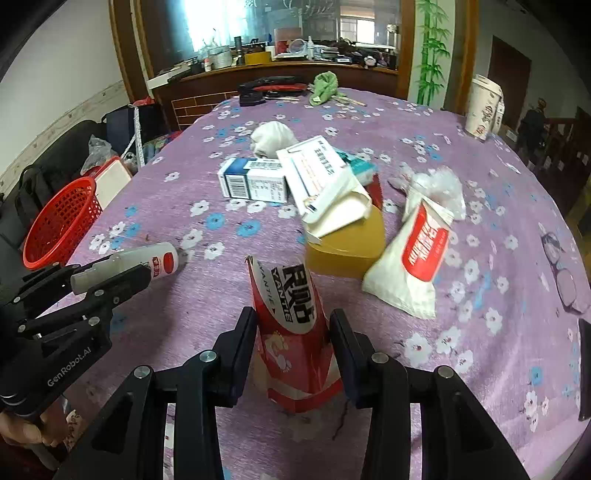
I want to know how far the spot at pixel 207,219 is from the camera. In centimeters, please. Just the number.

23.0

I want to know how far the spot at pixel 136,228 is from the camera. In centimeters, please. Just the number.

23.3

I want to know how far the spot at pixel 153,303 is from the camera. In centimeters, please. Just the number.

17.4

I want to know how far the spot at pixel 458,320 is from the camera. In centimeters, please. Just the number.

14.7

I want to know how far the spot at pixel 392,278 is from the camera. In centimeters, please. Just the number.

15.0

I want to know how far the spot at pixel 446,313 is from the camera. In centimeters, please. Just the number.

15.3

